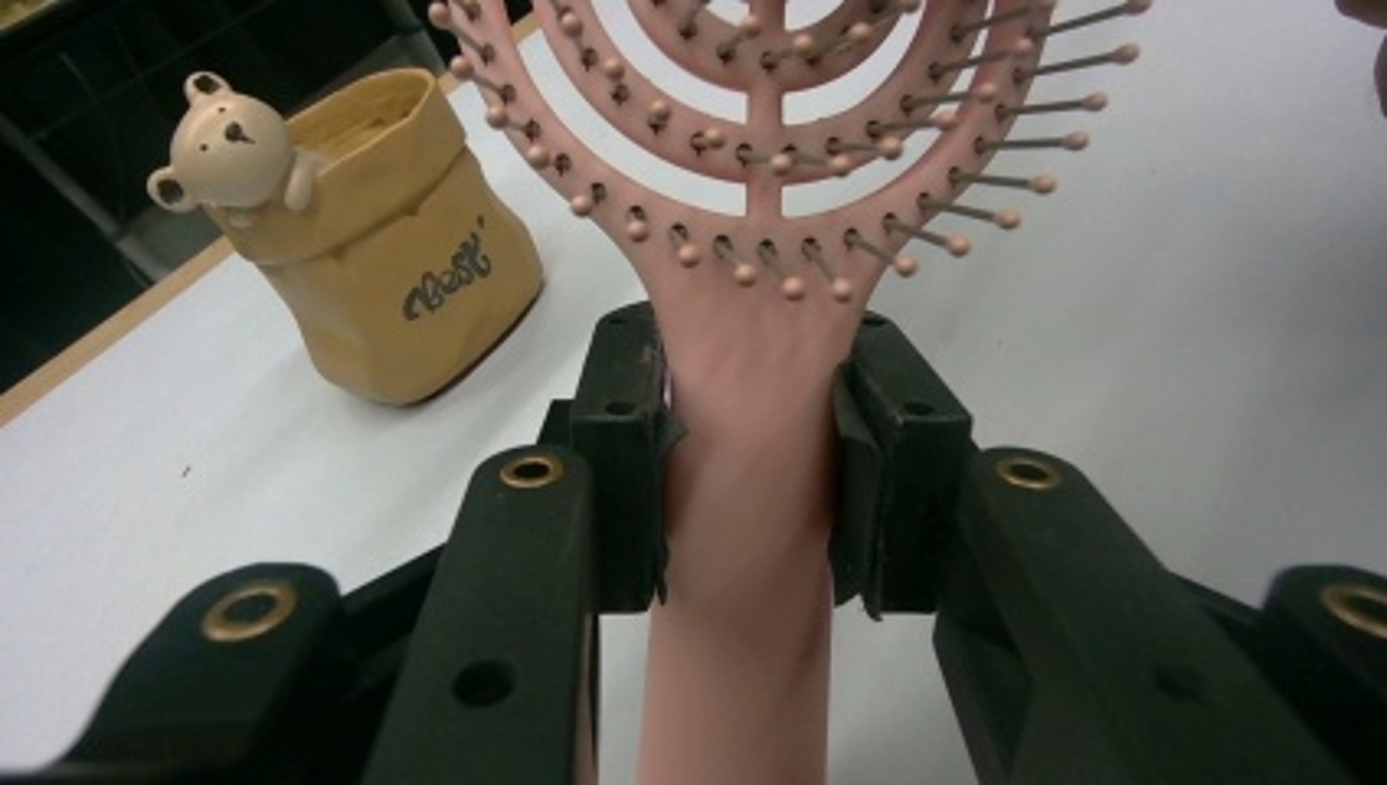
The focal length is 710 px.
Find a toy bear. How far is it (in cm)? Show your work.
Position in the image: (237, 168)
Edge pixels: (221, 212), (263, 102)
Apparent size = √((263 − 221)² + (212 − 102)²) = 118 px
Physical size ≈ 2.9 cm
Depth = focal length × physical size / apparent size = 710 × 2.9 / 118 = 17.4 cm
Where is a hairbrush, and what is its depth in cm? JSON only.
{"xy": [757, 273], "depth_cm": 9.0}
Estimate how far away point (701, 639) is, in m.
0.092
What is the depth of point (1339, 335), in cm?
15.5
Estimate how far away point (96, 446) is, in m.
0.287
